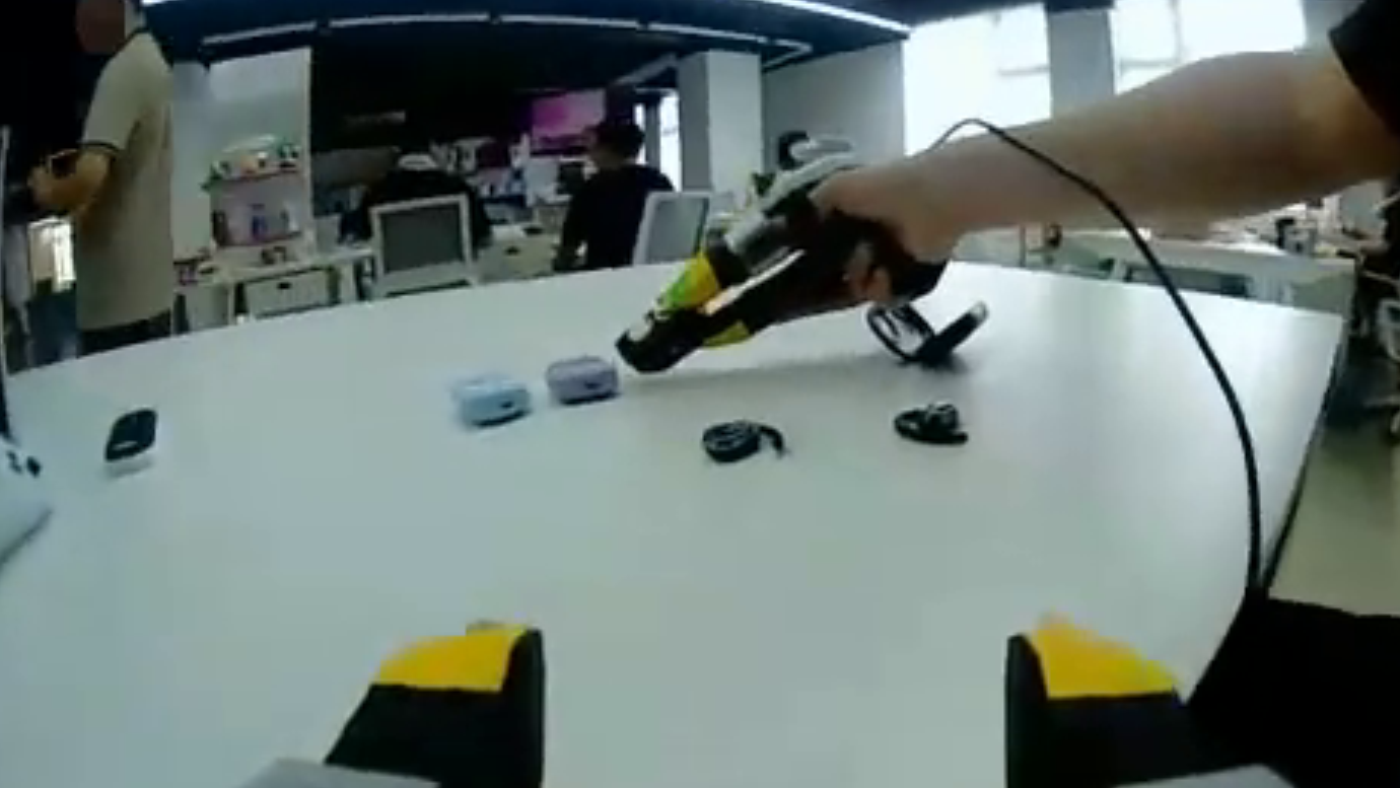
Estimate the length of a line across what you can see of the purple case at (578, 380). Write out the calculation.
Actual size ≈ 5.2 cm
Edges: (546, 385), (618, 374)
Size in pixels = √((618 - 546)² + (385 - 374)²) = 73 px
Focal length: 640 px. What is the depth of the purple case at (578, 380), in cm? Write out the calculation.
Depth = focal length × actual size / size in pixels = 640 × 5.2 / 73 = 45.6 cm
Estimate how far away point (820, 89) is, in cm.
650.5
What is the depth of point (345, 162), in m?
4.926
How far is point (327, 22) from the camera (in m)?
3.722
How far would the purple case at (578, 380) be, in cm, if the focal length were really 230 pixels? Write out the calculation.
Depth = focal length × actual size / size in pixels = 230 × 5.2 / 73 = 16.4 cm
